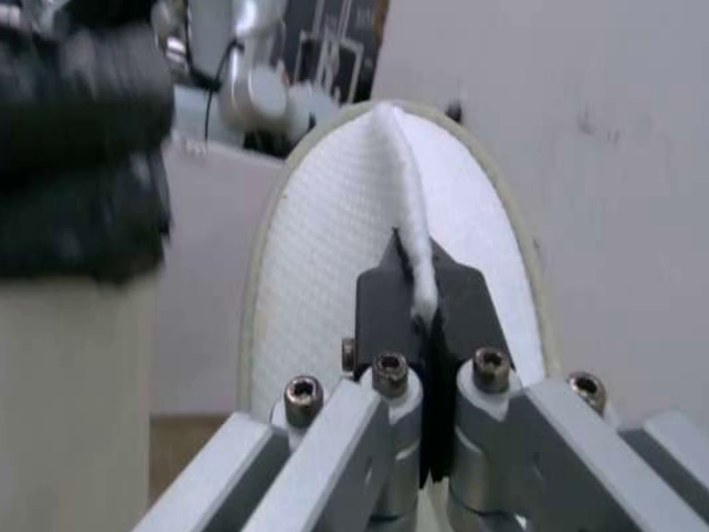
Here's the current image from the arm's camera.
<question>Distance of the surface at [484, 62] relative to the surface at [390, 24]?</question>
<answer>Roughly 29 inches.</answer>
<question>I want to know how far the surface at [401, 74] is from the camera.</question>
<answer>Roughly 78 inches.</answer>
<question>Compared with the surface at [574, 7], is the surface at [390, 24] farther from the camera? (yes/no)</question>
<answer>Yes.</answer>
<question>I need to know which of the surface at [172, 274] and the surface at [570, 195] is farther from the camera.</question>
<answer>The surface at [570, 195].</answer>
